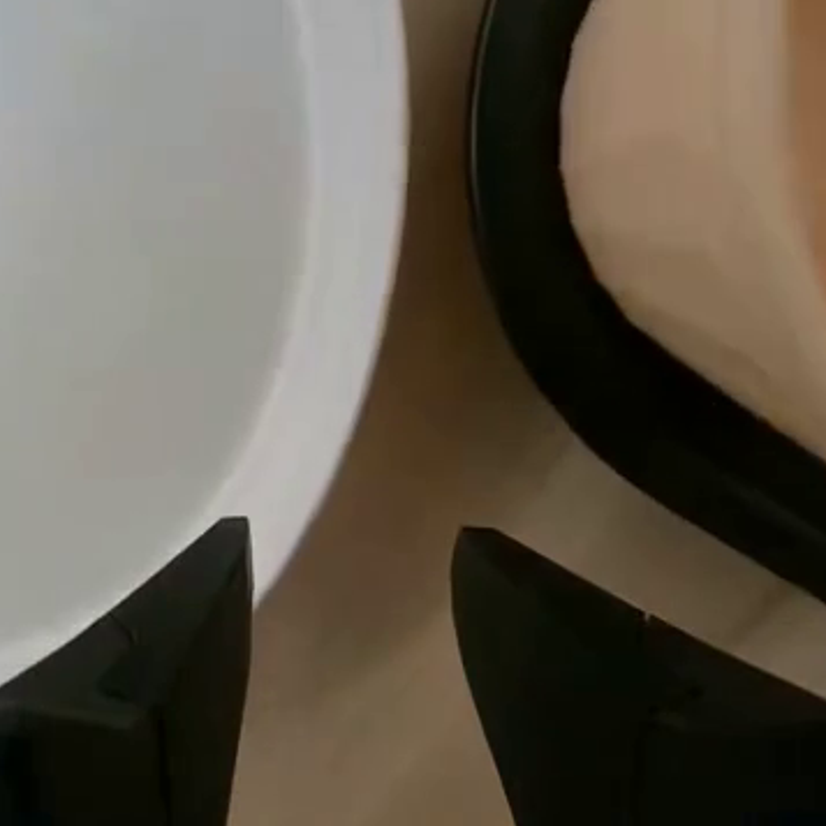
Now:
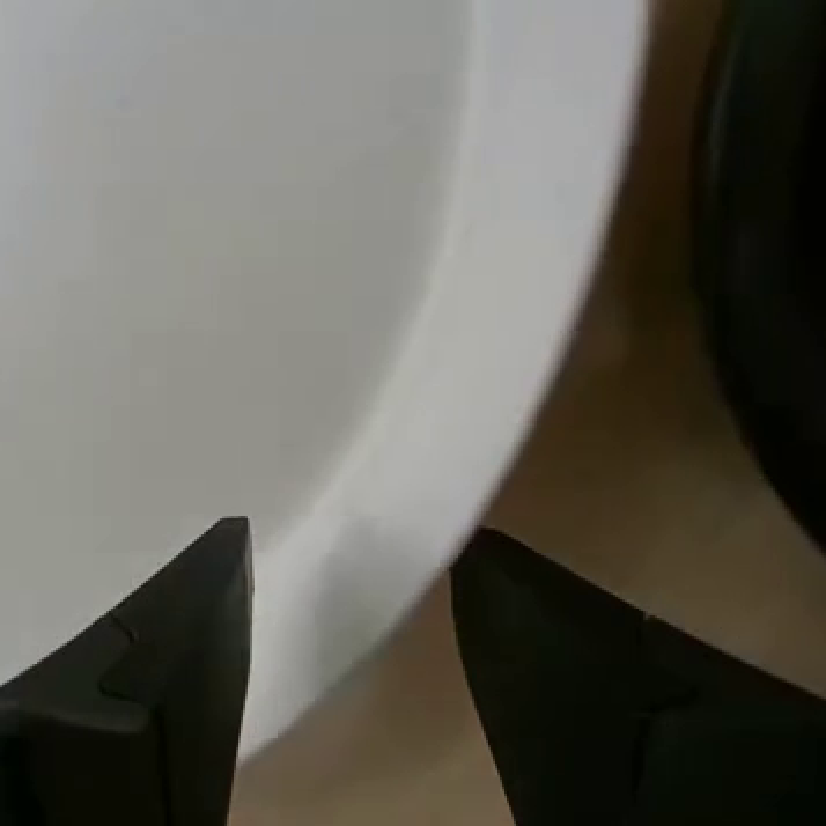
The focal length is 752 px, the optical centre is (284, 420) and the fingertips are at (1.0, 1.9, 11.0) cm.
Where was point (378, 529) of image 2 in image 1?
[282, 486]
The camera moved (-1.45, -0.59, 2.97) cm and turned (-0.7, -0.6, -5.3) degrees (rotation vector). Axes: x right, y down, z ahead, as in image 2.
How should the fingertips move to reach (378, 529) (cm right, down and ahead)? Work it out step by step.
In image 1: (282, 486)
Lens distortion: small
Corrected for the turn = (282, 486) rotated by (0.7, 0.6, 5.3) degrees = (284, 477)
Parallax in x = 284 - 378 = -94 px
Pixels from centre = 284 - 284 = 0 px
Depth = (focal length * move right - pixels from centre * move ahead) / parallax = (752 * (-1.45) - 0 * 2.97) / (-94) = (-1090.4 - 0) / (-94) = -1090.4 / (-94) = 11.6 cm
Right of the camera = (x - centre x) * depth / focal length = (378 - 284) * 11.6 / 752 = 1.4 cm
Down from the camera = (y - centre y) * depth / focal length = (529 - 420) * 11.6 / 752 = 1.7 cm
Offset = (right, down, depth) - fingertips = (1.4, 1.7, 11.6) - (1.0, 1.9, 11.0) = (0.4, -0.2, 0.6) cm
Between the fingers? maybe
